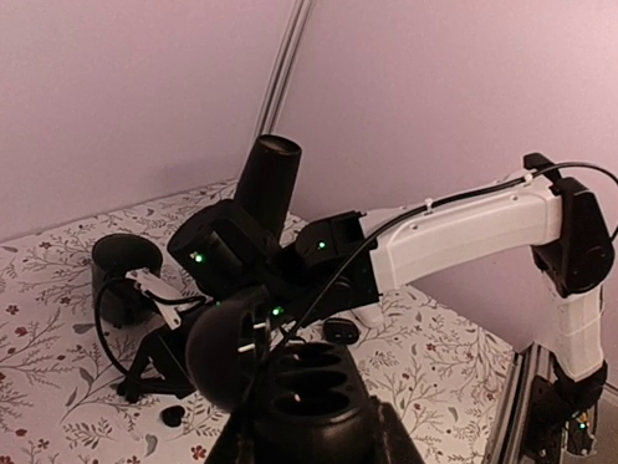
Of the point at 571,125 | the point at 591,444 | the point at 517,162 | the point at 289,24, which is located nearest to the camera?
the point at 591,444

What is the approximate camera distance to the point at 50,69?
467 millimetres

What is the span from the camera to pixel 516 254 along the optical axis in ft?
2.400

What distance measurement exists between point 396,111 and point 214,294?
579mm

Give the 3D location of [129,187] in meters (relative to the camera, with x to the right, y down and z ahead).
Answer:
(-0.320, -0.077, 0.710)

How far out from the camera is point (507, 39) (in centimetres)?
63.5

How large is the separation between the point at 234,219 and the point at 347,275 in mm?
101

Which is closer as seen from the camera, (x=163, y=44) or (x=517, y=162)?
(x=163, y=44)

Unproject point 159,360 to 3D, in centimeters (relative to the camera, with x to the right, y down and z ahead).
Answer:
(-13.2, 11.5, 35.2)

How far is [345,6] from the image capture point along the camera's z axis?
78.2 centimetres

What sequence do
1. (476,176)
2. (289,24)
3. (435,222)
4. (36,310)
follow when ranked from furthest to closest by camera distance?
(289,24) > (476,176) > (36,310) > (435,222)

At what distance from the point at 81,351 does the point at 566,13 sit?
883 millimetres

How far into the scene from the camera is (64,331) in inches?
17.75

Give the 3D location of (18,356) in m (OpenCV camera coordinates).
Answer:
(-0.330, 0.146, 0.392)

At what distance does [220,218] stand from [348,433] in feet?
0.907

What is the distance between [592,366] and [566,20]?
0.554 metres

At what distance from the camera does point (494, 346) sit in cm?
71.0

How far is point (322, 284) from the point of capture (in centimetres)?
33.7

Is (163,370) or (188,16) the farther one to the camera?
(188,16)

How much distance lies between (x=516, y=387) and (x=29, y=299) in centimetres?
75.1

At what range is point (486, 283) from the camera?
2.547 feet

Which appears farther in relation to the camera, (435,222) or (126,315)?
(126,315)

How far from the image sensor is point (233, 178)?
0.965 m
